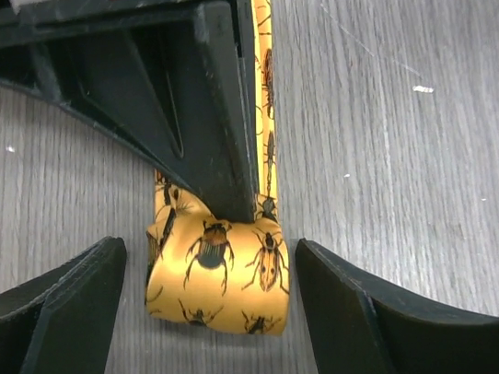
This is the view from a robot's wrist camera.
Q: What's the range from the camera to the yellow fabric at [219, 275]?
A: 4.6 inches.
